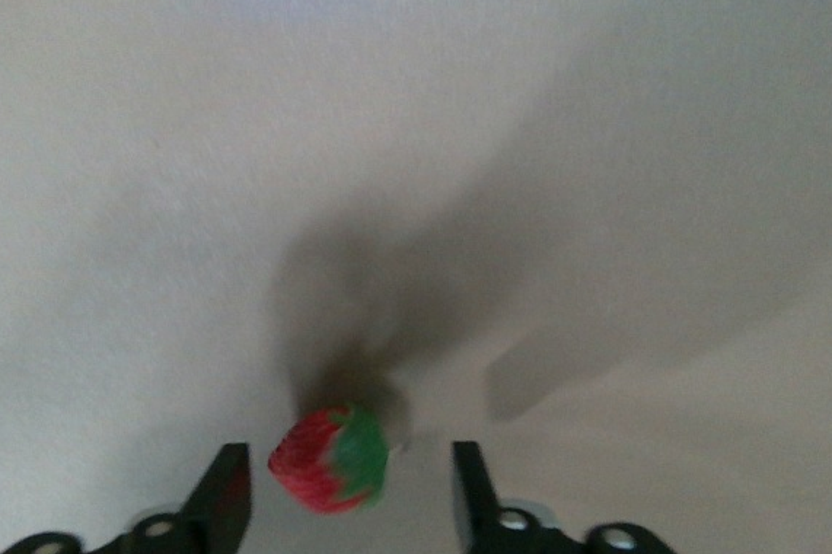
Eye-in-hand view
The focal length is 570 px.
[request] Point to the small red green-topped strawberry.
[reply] 330,458
